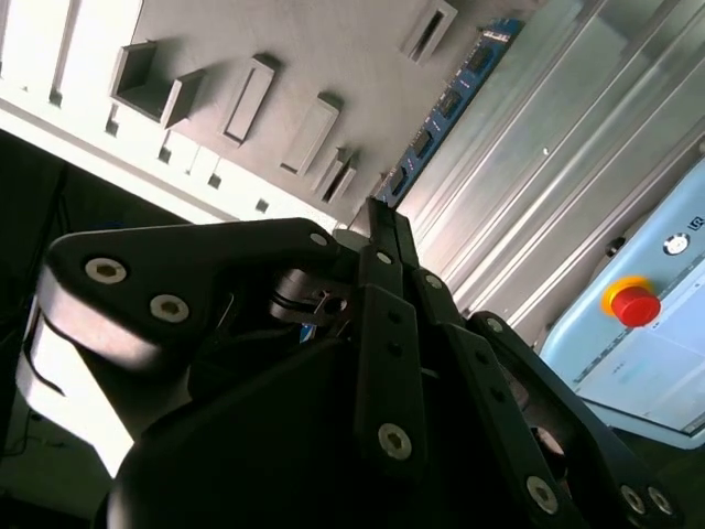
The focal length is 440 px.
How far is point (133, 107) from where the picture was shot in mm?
260

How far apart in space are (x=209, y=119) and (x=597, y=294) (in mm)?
307

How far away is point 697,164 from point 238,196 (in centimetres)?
31.6

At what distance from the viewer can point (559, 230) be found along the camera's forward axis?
13.51 inches

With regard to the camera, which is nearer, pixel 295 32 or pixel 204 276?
pixel 204 276

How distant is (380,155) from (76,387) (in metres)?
0.263

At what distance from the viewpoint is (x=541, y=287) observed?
1.214 ft

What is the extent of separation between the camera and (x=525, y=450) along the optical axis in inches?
3.00

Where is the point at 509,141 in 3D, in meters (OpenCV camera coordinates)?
(0.112, -0.085, 0.309)

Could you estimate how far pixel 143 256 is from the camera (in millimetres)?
81

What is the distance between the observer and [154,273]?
7.8 centimetres

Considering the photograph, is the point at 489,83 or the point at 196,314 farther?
the point at 489,83

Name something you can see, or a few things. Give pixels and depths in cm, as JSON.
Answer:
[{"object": "red button", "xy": [633, 300], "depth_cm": 30.2}, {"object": "stick", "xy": [446, 105], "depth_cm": 16.9}]

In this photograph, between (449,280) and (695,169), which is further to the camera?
(449,280)

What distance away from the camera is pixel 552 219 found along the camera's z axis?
33.8cm

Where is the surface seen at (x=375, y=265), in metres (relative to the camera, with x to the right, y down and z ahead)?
(0.007, 0.001, 0.122)

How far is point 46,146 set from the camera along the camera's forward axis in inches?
12.45

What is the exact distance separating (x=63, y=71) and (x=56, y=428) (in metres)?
1.672
